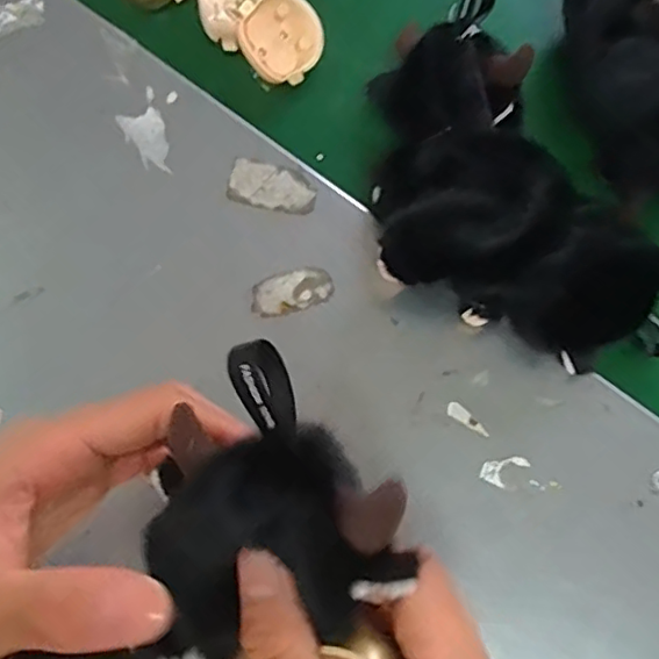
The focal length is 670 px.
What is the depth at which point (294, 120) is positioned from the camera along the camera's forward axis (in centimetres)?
41.3

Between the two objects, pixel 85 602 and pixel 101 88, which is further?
pixel 101 88

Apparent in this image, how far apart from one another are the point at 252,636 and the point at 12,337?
22.9 centimetres

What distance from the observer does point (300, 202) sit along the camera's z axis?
0.36 metres

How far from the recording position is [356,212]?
0.36 m

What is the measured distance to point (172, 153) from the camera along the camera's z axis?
37.3cm

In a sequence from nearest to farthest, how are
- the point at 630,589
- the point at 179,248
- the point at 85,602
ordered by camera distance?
the point at 85,602 → the point at 630,589 → the point at 179,248

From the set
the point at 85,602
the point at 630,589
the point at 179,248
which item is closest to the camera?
the point at 85,602

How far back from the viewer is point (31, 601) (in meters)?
0.17

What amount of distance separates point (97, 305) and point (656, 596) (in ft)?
1.01

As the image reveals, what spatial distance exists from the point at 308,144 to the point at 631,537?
27.7cm

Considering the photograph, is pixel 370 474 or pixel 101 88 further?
pixel 101 88

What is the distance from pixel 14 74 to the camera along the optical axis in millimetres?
387

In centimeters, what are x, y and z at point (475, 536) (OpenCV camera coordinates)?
(7.0, 9.9, 31.9)

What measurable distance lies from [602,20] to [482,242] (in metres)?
0.16

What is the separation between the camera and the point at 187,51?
42.4 cm

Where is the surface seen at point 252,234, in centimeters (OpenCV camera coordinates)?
(-4.1, -5.1, 35.9)

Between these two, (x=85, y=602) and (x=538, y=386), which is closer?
(x=85, y=602)

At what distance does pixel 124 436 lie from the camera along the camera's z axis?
0.708 feet

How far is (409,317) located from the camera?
0.35 meters

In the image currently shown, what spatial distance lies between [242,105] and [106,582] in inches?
12.67

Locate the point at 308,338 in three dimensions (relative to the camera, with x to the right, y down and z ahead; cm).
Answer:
(-1.1, 0.5, 34.3)

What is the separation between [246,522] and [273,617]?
2.9 cm
